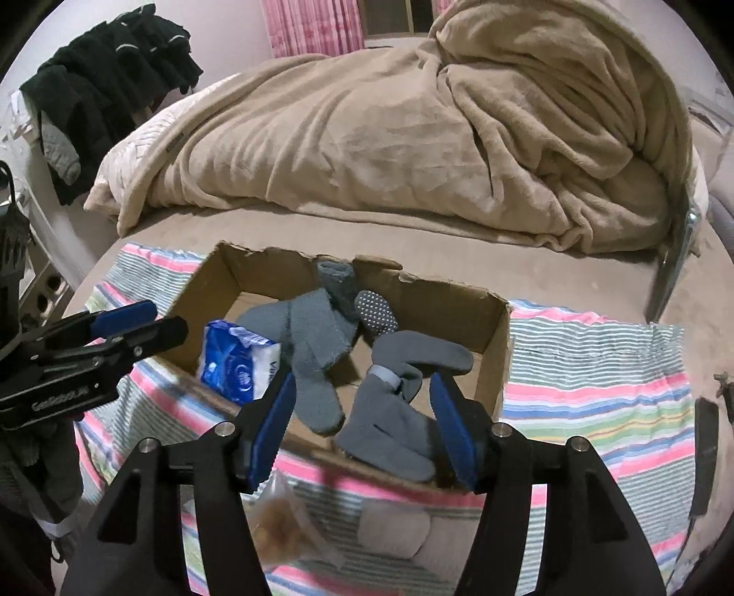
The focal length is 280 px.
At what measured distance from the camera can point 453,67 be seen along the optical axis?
0.303 metres

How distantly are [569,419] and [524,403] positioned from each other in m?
0.050

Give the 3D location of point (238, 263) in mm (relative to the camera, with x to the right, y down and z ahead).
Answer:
(-120, -36, 252)

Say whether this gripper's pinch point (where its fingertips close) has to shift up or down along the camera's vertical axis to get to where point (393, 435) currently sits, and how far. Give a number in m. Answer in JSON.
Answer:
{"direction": "down", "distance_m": 0.045}

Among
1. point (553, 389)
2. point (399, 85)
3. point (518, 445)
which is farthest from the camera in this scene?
point (399, 85)

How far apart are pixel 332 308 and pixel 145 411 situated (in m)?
0.228

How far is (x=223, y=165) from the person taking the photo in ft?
1.296

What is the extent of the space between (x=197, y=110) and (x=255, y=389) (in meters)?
0.563

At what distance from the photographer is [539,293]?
286mm

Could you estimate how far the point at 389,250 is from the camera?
0.352m

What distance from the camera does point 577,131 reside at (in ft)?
0.724

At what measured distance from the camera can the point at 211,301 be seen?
248 millimetres

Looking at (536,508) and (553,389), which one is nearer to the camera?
(536,508)

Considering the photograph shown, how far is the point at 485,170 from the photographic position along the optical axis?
0.296m

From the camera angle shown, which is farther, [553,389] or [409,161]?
[409,161]

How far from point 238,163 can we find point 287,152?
0.101 m

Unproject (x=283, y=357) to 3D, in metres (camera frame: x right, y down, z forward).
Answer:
(-0.060, 0.043, 0.208)

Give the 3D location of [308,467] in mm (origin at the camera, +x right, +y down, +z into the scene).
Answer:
(-39, 120, 176)

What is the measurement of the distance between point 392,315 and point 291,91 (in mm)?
470

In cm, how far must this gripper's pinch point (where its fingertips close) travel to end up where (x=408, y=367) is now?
6.5

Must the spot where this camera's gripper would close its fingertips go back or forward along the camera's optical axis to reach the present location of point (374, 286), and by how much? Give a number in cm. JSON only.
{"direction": "forward", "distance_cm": 7.3}

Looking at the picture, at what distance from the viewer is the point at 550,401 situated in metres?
0.178

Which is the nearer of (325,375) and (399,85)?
(325,375)

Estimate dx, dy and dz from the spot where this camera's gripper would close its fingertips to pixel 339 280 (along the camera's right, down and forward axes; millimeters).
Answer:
(-17, -51, 73)

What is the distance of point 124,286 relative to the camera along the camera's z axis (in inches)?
12.33

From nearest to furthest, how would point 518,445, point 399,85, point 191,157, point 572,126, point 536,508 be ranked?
point 518,445, point 536,508, point 572,126, point 399,85, point 191,157

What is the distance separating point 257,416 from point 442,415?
2.59 inches
